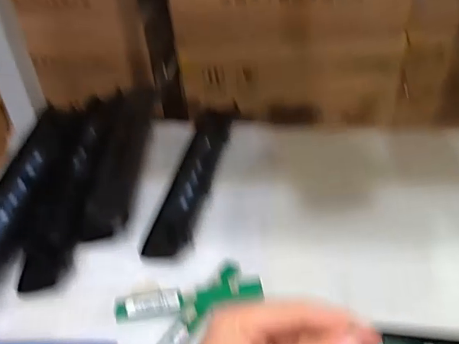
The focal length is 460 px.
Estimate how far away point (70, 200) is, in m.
0.539
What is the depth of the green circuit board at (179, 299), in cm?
42.9
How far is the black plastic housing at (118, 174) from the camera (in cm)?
59.0
